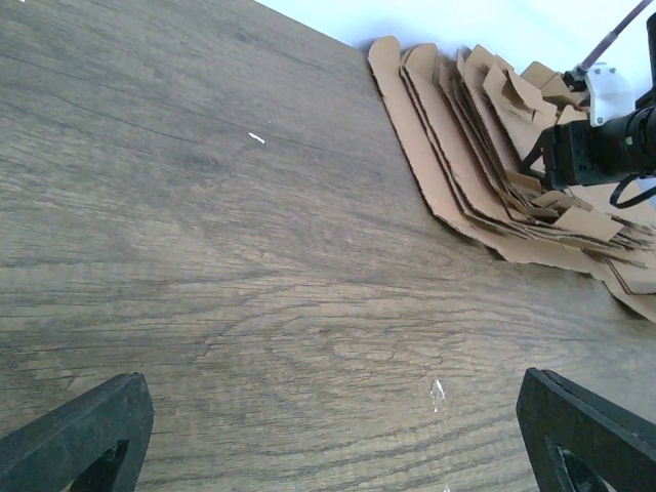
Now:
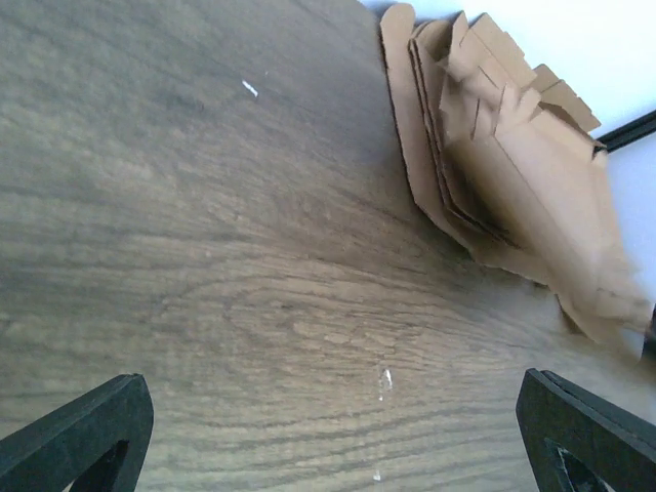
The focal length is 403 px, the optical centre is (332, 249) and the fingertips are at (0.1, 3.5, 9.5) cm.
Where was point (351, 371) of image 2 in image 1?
[400, 386]
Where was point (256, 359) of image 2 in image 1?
[302, 385]
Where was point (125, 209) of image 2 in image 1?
[160, 263]
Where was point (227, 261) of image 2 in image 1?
[259, 296]
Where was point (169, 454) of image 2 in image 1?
[232, 487]
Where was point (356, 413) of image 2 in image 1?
[412, 427]
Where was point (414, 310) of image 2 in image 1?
[453, 317]
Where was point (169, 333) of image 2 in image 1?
[216, 370]
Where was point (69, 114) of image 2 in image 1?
[101, 188]
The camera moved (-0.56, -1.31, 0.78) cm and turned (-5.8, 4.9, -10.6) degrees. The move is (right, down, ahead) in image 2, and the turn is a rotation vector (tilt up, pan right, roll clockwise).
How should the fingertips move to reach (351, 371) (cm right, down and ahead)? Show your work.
Match in image 1: (400, 386)
Lens distortion: small
With the camera's turn undone = (400, 386) rotated by (5.8, -4.9, 10.6) degrees = (342, 348)
Parallax in y = 348 - 371 = -23 px
Pixels from centre = 348 - 249 = 99 px
Depth = (focal length * move down - pixels from centre * move ahead) / parallax = (403 * (-1.31) - 99 * 0.78) / (-23) = (-527.93 - 77.22) / (-23) = -605.15 / (-23) = 26.3 cm
Right of the camera = (x - centre x) * depth / focal length = (351 - 332) * 26.3 / 403 = 1.2 cm
Down from the camera = (y - centre y) * depth / focal length = (371 - 249) * 26.3 / 403 = 8.0 cm
Offset = (right, down, depth) - fingertips = (1.2, 8.0, 26.3) - (0.1, 3.5, 9.5) = (1.1, 4.5, 16.8) cm
Would closing now pinch that exact spot? no
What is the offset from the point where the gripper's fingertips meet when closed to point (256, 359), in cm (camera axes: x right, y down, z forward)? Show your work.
Match in image 1: (302, 385)
Lens distortion: small
With the camera's turn undone = (302, 385) rotated by (5.8, -4.9, 10.6) degrees = (248, 332)
Parallax in y = 332 - 359 = -27 px
Pixels from centre = 332 - 249 = 83 px
Depth = (focal length * move down - pixels from centre * move ahead) / parallax = (403 * (-1.31) - 83 * 0.78) / (-27) = (-527.93 - 64.74) / (-27) = -592.67 / (-27) = 22.0 cm
Right of the camera = (x - centre x) * depth / focal length = (256 - 332) * 22.0 / 403 = -4.1 cm
Down from the camera = (y - centre y) * depth / focal length = (359 - 249) * 22.0 / 403 = 6.0 cm
Offset = (right, down, depth) - fingertips = (-4.1, 6.0, 22.0) - (0.1, 3.5, 9.5) = (-4.2, 2.5, 12.5) cm
Would closing now pinch that exact spot? no
